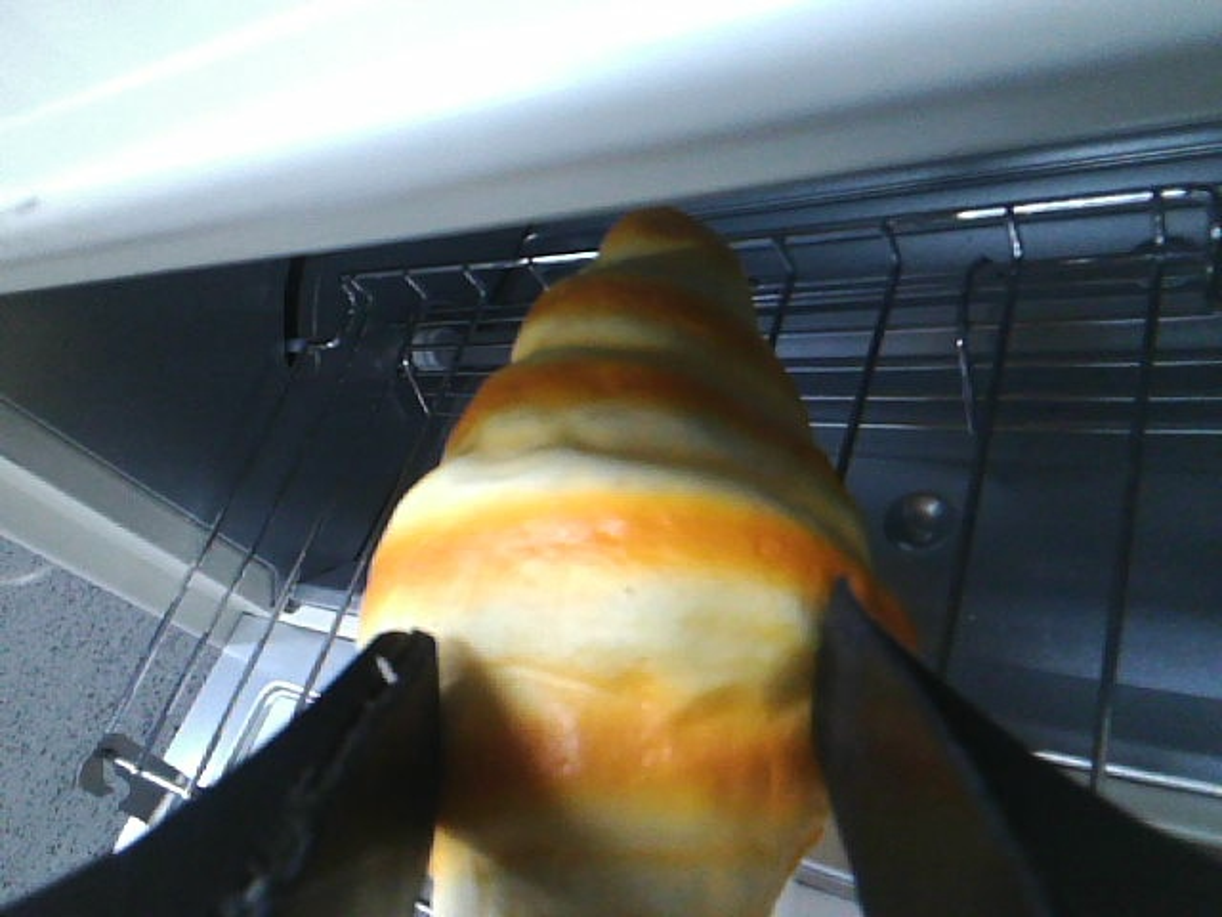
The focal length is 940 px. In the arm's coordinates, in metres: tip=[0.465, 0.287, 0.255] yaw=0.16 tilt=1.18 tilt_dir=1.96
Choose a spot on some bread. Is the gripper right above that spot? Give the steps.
Bread: at (625, 543)
Going straight down, the gripper lands at: (629, 694)
Gap right in the picture ≈ 0.011 m
Gap up in the picture ≈ 0.005 m
Picture right, in the arm's axes = (cos(yaw), sin(yaw)) = (cos(0.16), sin(0.16)) = (0.987, 0.159)
Picture up, in the arm's axes = (-sin(yaw), cos(yaw)) = (-0.159, 0.987)
Move = gap right · picture right + gap up · picture up = 0.011 · (0.987, 0.159) + 0.005 · (-0.159, 0.987) = (0.010, 0.007) m
Goal = tip + move = (0.465, 0.287) + (0.010, 0.007) = (0.475, 0.294) m
Length of the move = √(0.010² + 0.007²) = 0.012 m
Lined up (within 0.02 m)? 0.012 < 0.02, so yes
